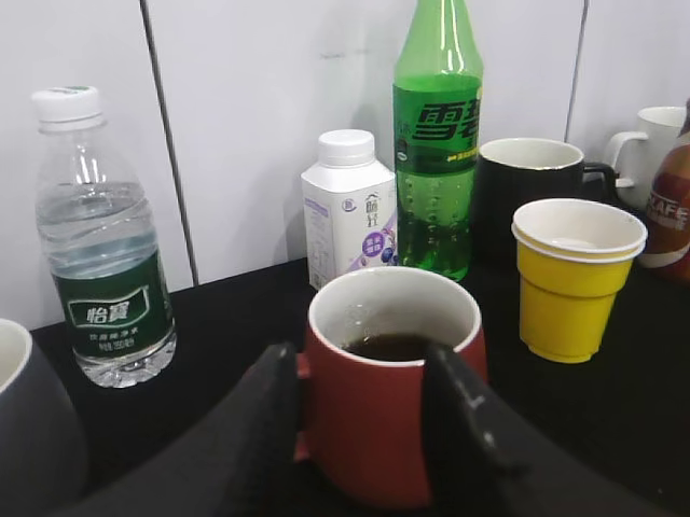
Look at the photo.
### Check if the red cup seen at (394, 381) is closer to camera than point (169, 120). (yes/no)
yes

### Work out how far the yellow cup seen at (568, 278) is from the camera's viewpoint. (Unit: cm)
around 30.0 cm

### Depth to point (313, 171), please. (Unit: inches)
around 14.6 in

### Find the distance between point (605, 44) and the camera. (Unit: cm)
around 54.2 cm

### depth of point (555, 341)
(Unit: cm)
around 32.5 cm

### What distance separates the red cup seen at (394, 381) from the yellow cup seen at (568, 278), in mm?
around 141 mm

